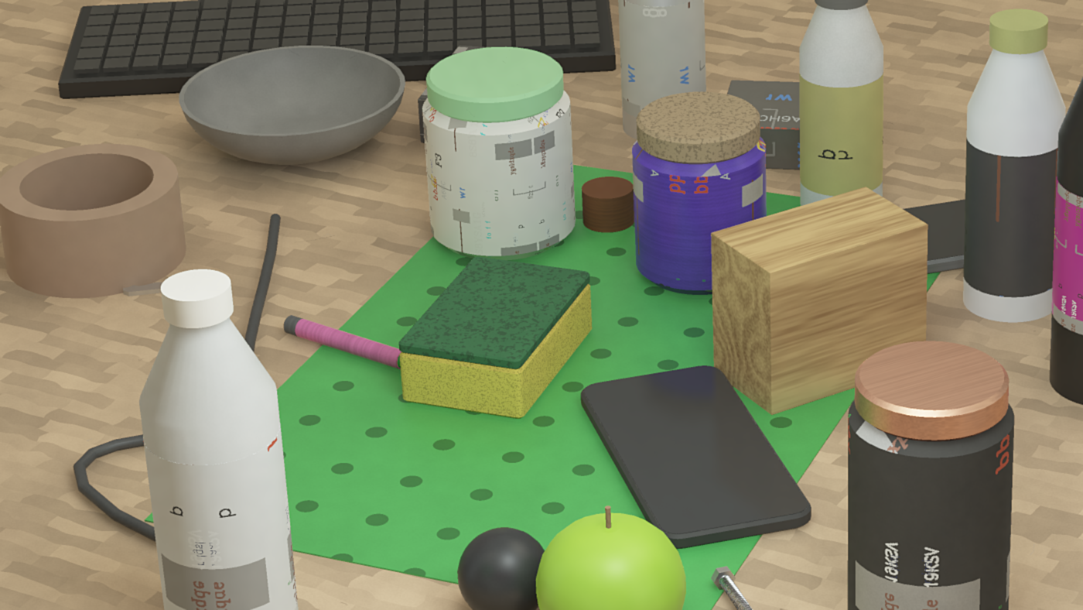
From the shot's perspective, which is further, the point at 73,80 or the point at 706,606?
the point at 73,80

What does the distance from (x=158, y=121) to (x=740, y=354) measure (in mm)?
514

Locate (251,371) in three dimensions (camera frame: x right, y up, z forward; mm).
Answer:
(-126, -29, 1299)

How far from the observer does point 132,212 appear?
1665 mm

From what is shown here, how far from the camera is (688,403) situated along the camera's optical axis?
1522 mm

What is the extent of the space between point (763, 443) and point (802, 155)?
0.29 metres

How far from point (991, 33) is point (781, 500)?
286 millimetres

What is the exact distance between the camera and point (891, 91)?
1.88 metres

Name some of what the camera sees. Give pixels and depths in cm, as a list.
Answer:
- bottle [215,458]: 129.4 cm

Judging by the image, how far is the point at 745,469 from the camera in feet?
4.79

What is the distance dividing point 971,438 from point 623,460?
0.847 ft

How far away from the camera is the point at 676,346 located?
62.76 inches

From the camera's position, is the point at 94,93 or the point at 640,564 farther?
the point at 94,93

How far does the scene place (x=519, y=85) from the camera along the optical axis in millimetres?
1661

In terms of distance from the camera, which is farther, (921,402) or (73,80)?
(73,80)

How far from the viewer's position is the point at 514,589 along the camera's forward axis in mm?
1343

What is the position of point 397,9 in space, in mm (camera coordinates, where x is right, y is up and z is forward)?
(-96, 197, 2004)

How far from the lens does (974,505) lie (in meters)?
1.27
